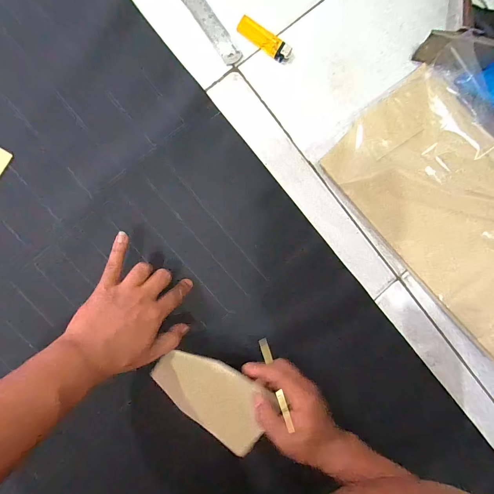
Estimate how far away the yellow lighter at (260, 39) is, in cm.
39.8
